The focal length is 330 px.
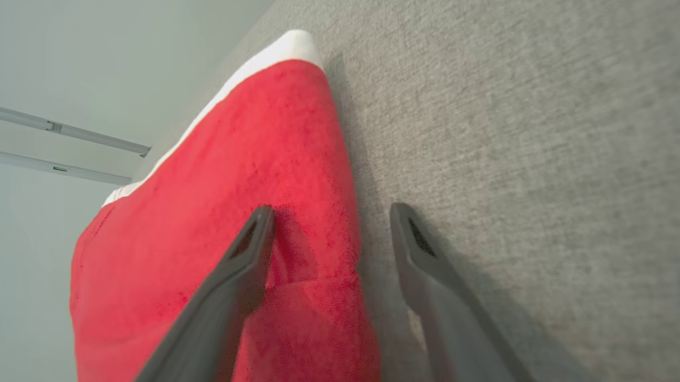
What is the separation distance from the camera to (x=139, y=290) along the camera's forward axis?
0.409 ft

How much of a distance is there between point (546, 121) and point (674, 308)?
0.157 ft

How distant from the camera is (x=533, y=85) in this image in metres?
0.092

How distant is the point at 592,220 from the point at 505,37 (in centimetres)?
5.9

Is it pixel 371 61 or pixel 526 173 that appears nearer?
pixel 526 173

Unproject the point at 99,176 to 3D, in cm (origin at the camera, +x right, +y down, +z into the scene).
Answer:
(-74.0, -4.4, 96.4)

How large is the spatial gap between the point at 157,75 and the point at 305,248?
80.6 centimetres

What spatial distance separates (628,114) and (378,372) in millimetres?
89

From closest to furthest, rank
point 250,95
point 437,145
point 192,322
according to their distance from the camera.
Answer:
point 192,322 → point 437,145 → point 250,95

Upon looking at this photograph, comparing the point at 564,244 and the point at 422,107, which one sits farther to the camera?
the point at 422,107

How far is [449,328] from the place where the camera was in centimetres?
6.9

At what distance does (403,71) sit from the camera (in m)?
0.127

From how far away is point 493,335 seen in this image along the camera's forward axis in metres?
0.066

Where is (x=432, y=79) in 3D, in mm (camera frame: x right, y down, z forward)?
(32, -39, 116)

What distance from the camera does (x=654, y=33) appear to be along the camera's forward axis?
7.6cm

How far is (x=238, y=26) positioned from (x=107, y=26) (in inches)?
10.06

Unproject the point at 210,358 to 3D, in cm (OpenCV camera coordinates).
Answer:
(-2.5, 3.3, 6.3)

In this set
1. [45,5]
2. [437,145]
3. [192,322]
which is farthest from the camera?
[45,5]

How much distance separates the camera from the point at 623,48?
0.260ft

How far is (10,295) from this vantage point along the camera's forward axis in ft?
2.444

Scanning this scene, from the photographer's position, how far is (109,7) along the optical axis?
0.555 metres

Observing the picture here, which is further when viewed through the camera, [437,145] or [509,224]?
[437,145]

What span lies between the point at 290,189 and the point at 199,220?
0.038m
